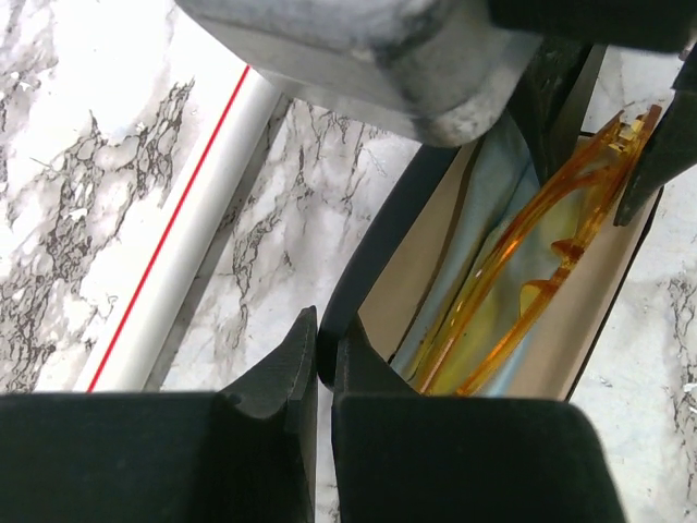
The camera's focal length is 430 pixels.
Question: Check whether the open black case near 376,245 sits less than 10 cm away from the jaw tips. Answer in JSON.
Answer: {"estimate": true}

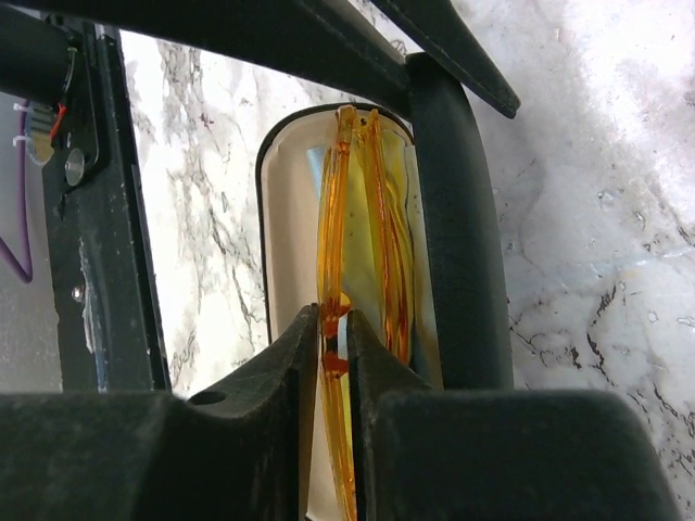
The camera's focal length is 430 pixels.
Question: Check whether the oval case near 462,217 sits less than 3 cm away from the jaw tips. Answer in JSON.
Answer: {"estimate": false}

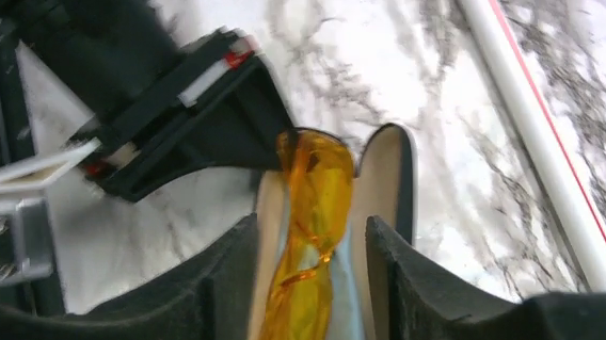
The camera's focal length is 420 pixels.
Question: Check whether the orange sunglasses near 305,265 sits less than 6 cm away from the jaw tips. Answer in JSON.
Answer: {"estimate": false}

